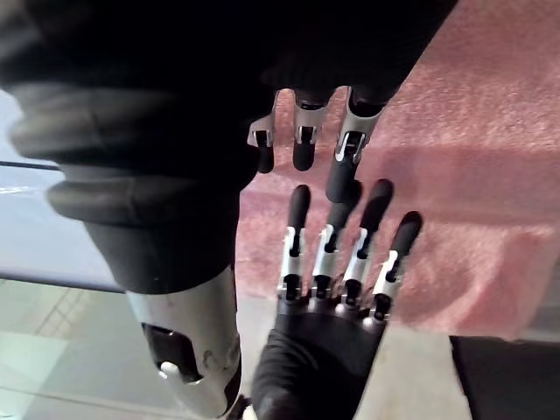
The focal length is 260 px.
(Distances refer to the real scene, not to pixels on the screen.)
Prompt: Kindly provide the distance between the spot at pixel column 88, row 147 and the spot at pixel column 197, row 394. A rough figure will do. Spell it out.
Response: four inches

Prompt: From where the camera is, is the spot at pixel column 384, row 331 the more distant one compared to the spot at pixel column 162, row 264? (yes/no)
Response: yes

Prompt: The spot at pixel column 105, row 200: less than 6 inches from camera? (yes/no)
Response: yes

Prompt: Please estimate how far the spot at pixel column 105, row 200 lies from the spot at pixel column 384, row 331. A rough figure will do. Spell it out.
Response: nine inches

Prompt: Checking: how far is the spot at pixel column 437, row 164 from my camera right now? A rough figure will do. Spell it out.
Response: eight inches

